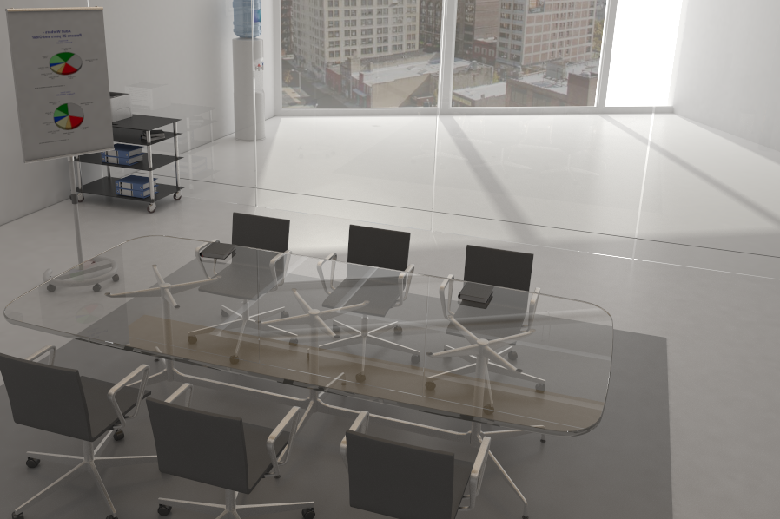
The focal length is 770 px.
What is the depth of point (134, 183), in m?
7.723
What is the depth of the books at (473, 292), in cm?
431.2
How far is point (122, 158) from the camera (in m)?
7.699
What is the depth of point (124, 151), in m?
7.678
